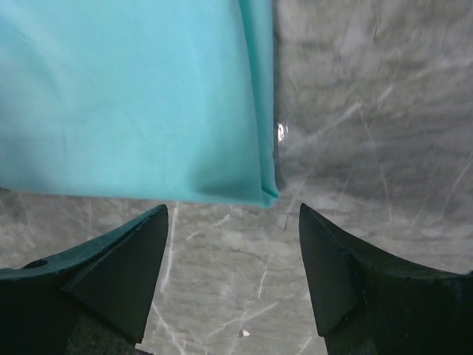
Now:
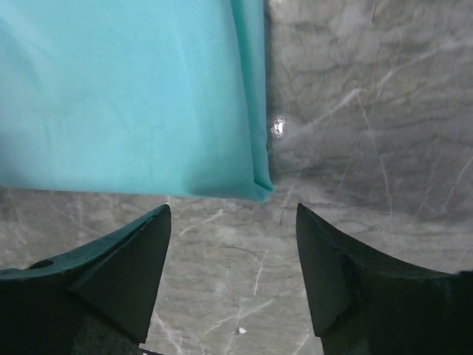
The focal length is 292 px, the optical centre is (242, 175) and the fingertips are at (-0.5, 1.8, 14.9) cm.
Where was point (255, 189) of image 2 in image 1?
[261, 196]
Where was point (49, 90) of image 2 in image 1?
[68, 100]
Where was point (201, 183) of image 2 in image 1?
[210, 189]
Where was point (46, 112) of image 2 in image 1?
[63, 120]
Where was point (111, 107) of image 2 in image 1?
[127, 117]
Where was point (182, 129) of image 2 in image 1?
[194, 138]
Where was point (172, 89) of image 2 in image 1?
[186, 101]
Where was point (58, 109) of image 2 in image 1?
[75, 118]
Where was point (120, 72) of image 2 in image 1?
[138, 85]
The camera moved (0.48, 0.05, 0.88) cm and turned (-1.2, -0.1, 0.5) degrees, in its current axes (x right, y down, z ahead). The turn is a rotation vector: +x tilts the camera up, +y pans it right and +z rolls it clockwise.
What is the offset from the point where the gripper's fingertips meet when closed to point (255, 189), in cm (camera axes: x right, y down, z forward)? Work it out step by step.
Match in image 1: (261, 196)
Lens distortion: small
Corrected for the turn = (261, 196) rotated by (1.2, 0.1, -0.5) degrees = (262, 190)
Shift in x = 262 - 255 = 7 px, too small to triangulate
Depth ≈ 15.0 cm
Right of the camera = (x - centre x) · depth / focal length = (255 - 242) · 15.0 / 292 = 0.7 cm
Down from the camera = (y - centre y) · depth / focal length = (189 - 175) · 15.0 / 292 = 0.7 cm
From the fingertips = (right, down, depth) - fingertips = (0.7, 0.7, 15.0) - (-0.5, 1.8, 14.9) = (1.2, -1.1, 0.1) cm
If I closed now, would that point be between the fingertips? maybe
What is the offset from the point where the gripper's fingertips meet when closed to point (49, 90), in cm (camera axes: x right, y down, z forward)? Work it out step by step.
Match in image 1: (68, 100)
Lens distortion: small, but the parallax is too slight for a reliable depth
Depth ≈ 15.9 cm
Right of the camera ≈ -10.7 cm
Down from the camera ≈ -4.7 cm
From the fingertips = (right, down, depth) - fingertips = (-10.7, -4.7, 15.9) - (-0.5, 1.8, 14.9) = (-10.2, -6.5, 1.0) cm
If I closed now, would that point be between the fingertips? no
